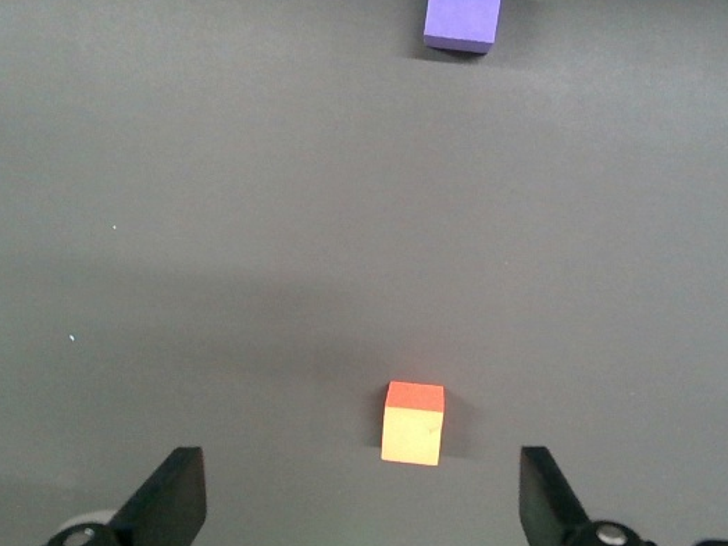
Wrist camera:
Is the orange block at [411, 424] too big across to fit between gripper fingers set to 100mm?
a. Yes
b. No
b

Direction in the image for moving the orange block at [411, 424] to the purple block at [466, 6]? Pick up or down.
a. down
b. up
b

